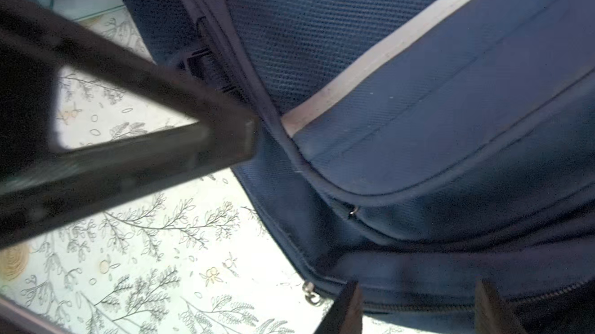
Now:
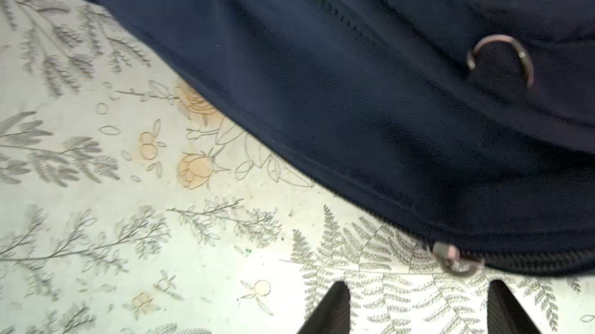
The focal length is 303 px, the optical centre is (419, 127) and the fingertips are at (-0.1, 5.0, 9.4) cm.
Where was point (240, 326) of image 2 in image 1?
[275, 307]
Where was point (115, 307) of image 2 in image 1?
[194, 274]
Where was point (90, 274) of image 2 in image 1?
[183, 246]
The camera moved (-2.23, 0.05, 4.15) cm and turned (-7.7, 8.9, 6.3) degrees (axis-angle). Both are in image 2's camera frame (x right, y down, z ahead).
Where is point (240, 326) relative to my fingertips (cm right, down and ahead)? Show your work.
Match in image 1: (275, 307)
Lens distortion: small
With the camera's turn undone = (275, 307) rotated by (7.7, -8.9, -6.3) degrees = (245, 285)
Disparity in y = 285 − 326 = -41 px
Pixels from centre = 285 − 127 = 158 px
Depth = (focal length × move down − pixels from centre × move ahead) ÷ disparity = (303 × 0.05 − 158 × 4.15) ÷ (-41) = (15.15 − 655.7) ÷ (-41) = -640.55 ÷ (-41) = 15.6 cm
Right of the camera ≈ -9.2 cm
Down from the camera ≈ 9.7 cm
Offset = (right, down, depth) − fingertips = (-9.2, 9.7, 15.6) − (-0.1, 5.0, 9.4) = (-9.1, 4.7, 6.2) cm
Is that point where the fingertips would close? no
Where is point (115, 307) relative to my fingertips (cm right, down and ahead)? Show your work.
Match in image 1: (194, 274)
Lens distortion: small
With the camera's turn undone = (194, 274) rotated by (7.7, -8.9, -6.3) degrees = (147, 270)
Disparity in y = 270 − 307 = -37 px
Pixels from centre = 270 − 127 = 143 px
Depth = (focal length × move down − pixels from centre × move ahead) ÷ disparity = (303 × 0.05 − 143 × 4.15) ÷ (-37) = (15.15 − 593.45) ÷ (-37) = -578.3 ÷ (-37) = 15.6 cm
Right of the camera ≈ -15.7 cm
Down from the camera ≈ 8.7 cm
Offset = (right, down, depth) − fingertips = (-15.7, 8.7, 15.6) − (-0.1, 5.0, 9.4) = (-15.6, 3.7, 6.2) cm
Is that point where the fingertips would close? no
